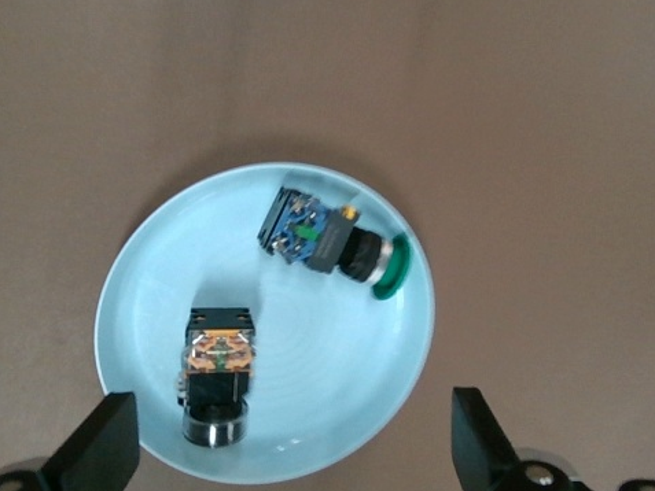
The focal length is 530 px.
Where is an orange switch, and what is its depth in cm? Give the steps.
Location: (217, 375)
Edges: (205, 446), (225, 308)
Span in the image = sqrt((225 - 205)**2 + (446 - 308)**2) = 139 px
Physical span ~ 6.9 cm
Depth = focal length * physical span / span in the image = 530 * 6.9 / 139 = 26.3 cm
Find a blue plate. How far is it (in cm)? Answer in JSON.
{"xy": [135, 290], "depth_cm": 28.3}
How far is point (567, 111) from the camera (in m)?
0.33
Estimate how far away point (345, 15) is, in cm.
28.8
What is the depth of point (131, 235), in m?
0.28
